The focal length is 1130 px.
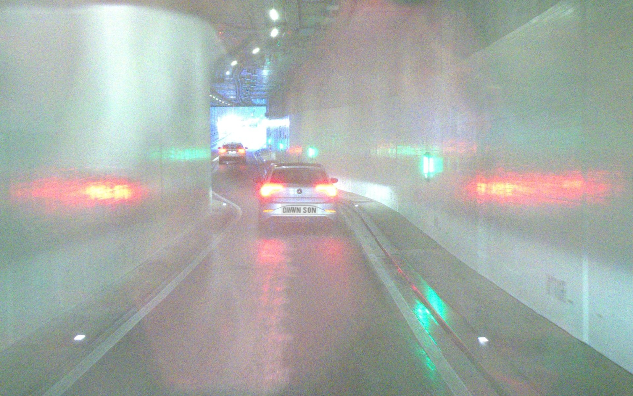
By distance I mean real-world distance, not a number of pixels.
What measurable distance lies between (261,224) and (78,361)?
46.8ft

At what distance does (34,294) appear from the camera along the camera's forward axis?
392 inches

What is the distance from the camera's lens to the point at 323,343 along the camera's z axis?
10.2 m

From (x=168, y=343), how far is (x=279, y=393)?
2698 millimetres

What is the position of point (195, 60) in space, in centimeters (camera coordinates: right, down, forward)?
(-251, -278, 2375)

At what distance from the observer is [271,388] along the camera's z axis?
813 cm

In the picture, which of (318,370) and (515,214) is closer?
(318,370)

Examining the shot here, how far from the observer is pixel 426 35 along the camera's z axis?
2393 centimetres

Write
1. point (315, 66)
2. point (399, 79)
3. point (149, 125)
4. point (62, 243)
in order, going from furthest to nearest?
1. point (315, 66)
2. point (399, 79)
3. point (149, 125)
4. point (62, 243)

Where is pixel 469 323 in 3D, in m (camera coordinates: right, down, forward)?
(1.57, 1.30, 11.39)

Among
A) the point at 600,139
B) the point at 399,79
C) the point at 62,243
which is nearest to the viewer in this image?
the point at 600,139

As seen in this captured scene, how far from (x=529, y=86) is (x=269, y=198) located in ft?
36.9

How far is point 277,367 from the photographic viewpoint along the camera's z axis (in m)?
8.93

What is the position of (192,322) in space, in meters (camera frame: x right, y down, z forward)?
(-1.26, 1.31, 11.64)

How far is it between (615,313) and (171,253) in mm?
11073

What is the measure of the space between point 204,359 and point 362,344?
162cm

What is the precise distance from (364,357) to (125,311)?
3542 mm

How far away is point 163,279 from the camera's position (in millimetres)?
15321

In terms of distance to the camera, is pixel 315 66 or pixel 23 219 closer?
pixel 23 219

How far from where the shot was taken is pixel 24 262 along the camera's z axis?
9.54 meters

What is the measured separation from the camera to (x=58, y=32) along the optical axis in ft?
36.3

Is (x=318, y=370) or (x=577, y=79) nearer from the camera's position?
(x=318, y=370)

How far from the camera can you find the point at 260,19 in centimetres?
2659
